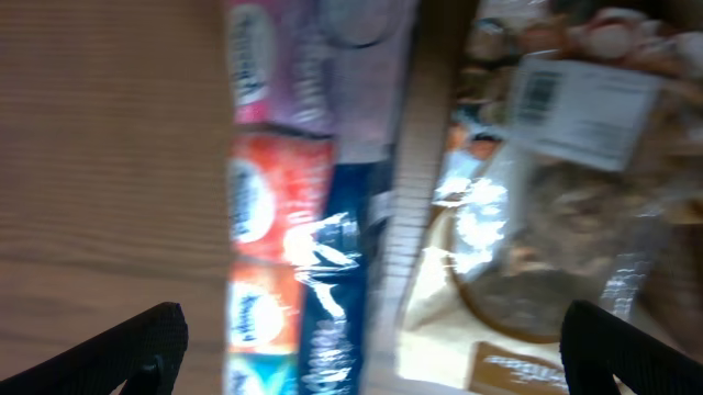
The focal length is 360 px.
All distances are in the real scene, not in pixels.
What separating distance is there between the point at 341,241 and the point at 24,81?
8.84 inches

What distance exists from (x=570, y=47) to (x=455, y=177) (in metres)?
0.074

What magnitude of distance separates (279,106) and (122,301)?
210mm

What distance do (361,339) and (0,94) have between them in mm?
264

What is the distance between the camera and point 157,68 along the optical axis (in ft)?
0.660

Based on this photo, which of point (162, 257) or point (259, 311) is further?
point (162, 257)

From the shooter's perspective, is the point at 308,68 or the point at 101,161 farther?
the point at 101,161

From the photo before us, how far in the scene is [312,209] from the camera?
14.2cm

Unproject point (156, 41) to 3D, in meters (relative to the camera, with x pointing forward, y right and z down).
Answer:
(0.197, -0.110, -0.087)

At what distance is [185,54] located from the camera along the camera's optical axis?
0.646ft

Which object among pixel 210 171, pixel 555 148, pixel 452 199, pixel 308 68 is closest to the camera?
pixel 308 68

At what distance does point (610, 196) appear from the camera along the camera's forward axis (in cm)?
14.8

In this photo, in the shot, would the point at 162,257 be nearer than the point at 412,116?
No

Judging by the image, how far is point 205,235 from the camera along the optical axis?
228mm

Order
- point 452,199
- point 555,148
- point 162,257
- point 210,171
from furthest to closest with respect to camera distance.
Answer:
1. point 162,257
2. point 210,171
3. point 452,199
4. point 555,148

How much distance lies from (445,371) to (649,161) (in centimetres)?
15.5

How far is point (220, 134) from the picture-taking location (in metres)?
0.207

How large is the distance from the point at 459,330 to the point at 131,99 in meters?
0.231

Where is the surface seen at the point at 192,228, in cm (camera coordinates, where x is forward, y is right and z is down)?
(22.7, -10.3, 2.0)

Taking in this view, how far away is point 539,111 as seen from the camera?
15.5 centimetres

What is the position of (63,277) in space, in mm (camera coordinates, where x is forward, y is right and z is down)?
(254, -209, 57)

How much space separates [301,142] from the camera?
13.7 cm

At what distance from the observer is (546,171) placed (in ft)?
0.525
